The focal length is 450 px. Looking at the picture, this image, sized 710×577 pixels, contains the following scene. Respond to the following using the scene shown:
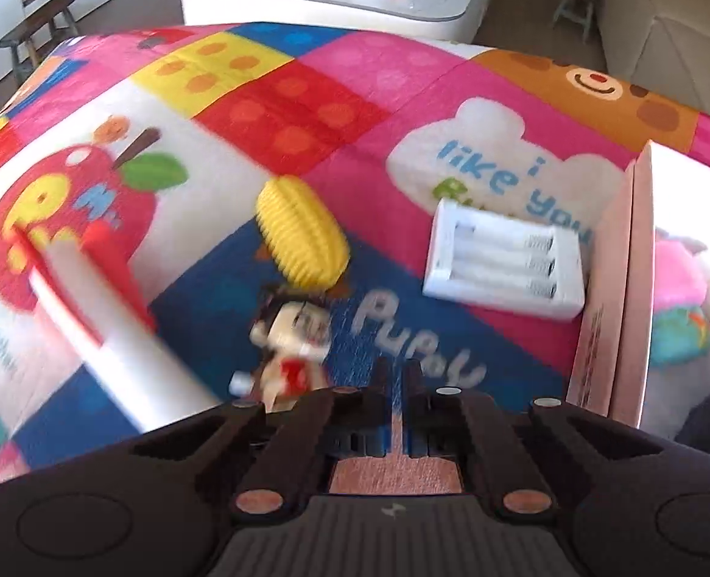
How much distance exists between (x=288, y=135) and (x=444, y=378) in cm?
16.9

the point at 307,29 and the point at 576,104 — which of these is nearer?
the point at 576,104

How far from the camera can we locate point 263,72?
0.298 metres

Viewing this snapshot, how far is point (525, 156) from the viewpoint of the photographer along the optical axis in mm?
264

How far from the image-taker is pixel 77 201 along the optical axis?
0.230 meters

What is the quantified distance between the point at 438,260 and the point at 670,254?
0.369 feet

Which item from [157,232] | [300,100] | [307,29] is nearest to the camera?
[157,232]

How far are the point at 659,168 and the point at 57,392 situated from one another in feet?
0.965

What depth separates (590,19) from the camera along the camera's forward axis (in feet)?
4.393

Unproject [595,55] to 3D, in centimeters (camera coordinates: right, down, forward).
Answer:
(86.0, -83.9, 131.8)

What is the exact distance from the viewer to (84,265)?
0.546 feet

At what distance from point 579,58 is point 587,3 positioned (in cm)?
35.2

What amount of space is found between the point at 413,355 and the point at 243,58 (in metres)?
0.258

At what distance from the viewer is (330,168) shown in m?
0.249

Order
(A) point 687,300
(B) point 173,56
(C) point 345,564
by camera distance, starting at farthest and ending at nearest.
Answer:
1. (B) point 173,56
2. (A) point 687,300
3. (C) point 345,564

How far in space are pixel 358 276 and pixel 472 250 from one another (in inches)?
2.13

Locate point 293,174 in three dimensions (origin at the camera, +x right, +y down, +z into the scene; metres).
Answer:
(-0.035, -0.063, 0.245)

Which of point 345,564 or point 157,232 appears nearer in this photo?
point 345,564

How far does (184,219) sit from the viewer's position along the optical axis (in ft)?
0.740

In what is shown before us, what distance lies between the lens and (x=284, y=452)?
69mm

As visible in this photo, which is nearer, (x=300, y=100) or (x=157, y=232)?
(x=157, y=232)

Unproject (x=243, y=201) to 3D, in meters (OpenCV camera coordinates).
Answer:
(-0.059, -0.046, 0.234)

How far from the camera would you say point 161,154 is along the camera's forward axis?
25.0 centimetres
